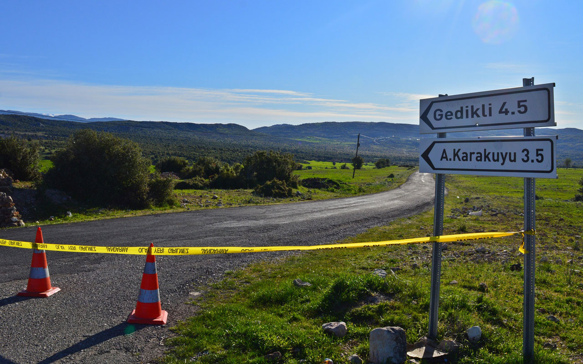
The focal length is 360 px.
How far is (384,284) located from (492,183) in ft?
169

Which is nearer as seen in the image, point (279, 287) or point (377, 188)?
point (279, 287)

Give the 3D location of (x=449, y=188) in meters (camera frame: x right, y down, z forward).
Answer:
(17.70, 0.69, 40.22)

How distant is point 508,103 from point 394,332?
2.66 meters

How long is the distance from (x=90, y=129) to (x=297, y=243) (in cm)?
1356

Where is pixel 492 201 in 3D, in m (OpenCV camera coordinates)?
(13.84, 1.36, 24.69)

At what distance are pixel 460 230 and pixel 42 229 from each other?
14521 millimetres

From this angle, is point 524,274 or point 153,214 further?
point 153,214

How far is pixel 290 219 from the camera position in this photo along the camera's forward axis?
614 inches

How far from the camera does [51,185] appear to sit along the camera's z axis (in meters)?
16.2

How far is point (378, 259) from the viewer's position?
8578 millimetres

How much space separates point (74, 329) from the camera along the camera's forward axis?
4.67 m

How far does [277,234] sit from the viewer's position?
40.2 feet

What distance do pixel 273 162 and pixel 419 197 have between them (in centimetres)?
1238

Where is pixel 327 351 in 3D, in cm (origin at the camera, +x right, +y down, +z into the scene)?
(40, 191, 403)

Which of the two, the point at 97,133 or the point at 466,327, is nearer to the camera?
the point at 466,327

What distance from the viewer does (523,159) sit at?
11.7 ft

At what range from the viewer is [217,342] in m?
4.29

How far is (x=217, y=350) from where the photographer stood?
13.5 ft

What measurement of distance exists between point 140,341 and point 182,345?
0.54m

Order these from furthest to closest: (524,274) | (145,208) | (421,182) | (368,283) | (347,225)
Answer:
(421,182)
(145,208)
(347,225)
(368,283)
(524,274)

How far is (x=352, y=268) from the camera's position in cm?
761

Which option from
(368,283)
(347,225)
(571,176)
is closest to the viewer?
(368,283)
